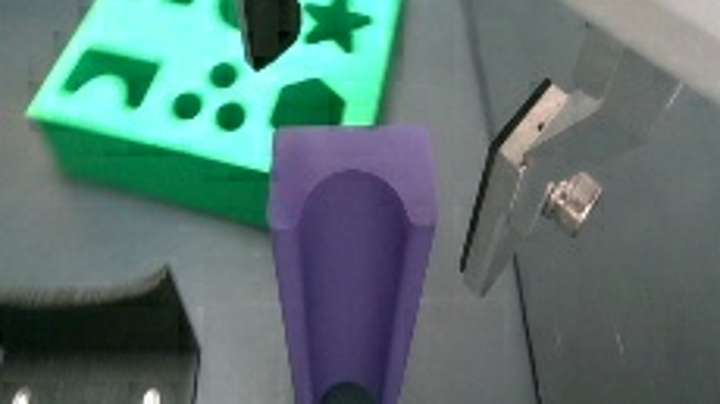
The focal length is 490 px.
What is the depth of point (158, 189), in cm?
34.7
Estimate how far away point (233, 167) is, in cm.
31.2
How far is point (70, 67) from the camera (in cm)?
34.5
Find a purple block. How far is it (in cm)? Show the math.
Position in the image: (352, 214)
Endpoints: (281, 276), (425, 271)
Size in pixels = sqrt((425 - 281)^2 + (276 - 271)^2) = 144 px
Real size ≈ 5.4 cm
Depth = focal length * real size / size in pixels = 490 * 5.4 / 144 = 18.4 cm
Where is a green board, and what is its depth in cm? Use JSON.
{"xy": [154, 95], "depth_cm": 33.3}
